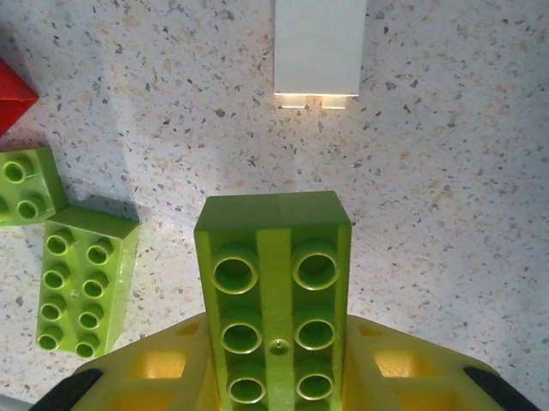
How far is the white lego located at [320, 47] from where the picture was taken, in mm?
Answer: Approximately 118 millimeters
Could you tell me how far apart the spot at pixel [91, 380] and the lime green lego located at [274, 291] really are, in mm?
Answer: Approximately 38 millimeters
The spot at pixel [91, 380] and the spot at pixel [218, 66]: which of them is farther from the lens?
Answer: The spot at pixel [218, 66]
From the camera's point of view, is the lime green lego located at [274, 291] or the spot at pixel [165, 79] farther away?
Answer: The spot at pixel [165, 79]
